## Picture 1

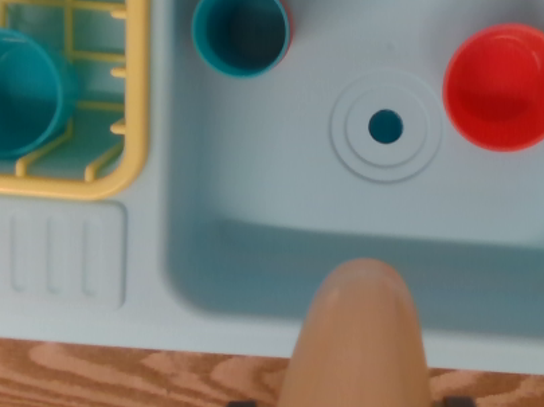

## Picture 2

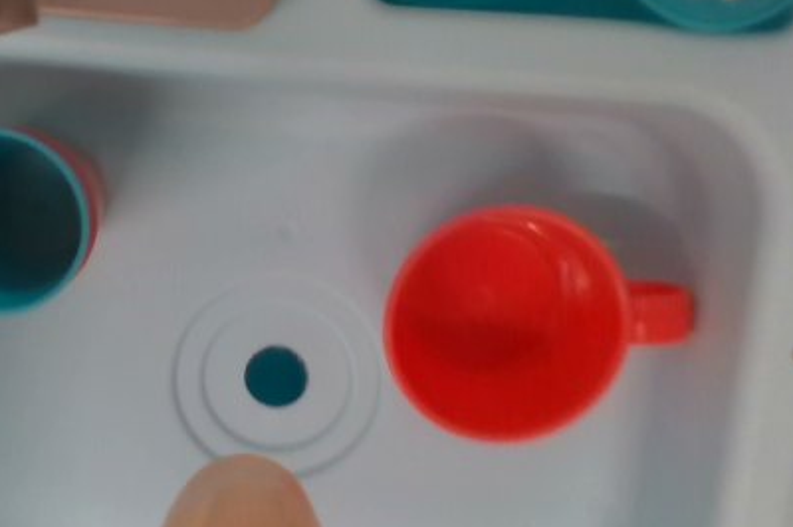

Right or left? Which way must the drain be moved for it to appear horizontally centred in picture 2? right
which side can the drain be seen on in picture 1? right
